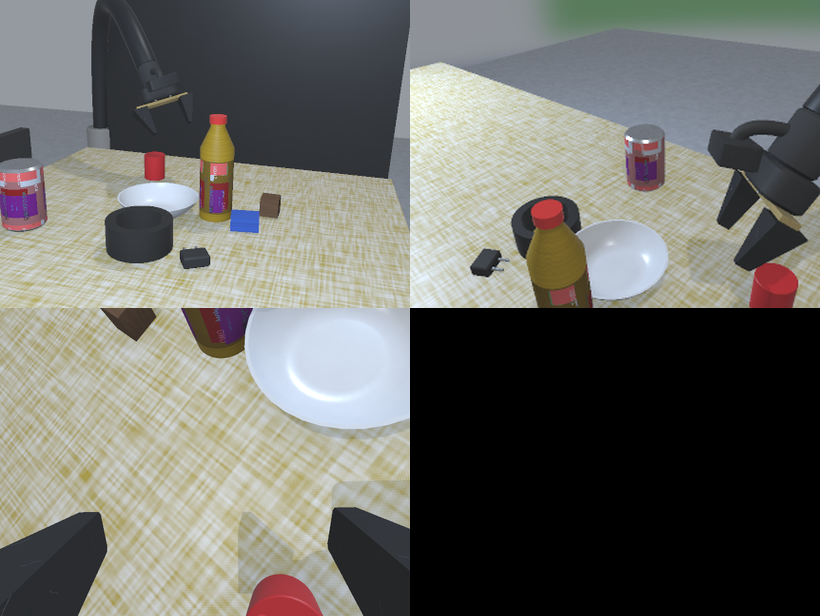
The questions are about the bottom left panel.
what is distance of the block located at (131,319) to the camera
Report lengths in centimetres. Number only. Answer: 25.3
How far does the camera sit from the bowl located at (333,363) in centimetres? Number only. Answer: 20.9
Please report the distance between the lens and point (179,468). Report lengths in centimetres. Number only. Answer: 23.2
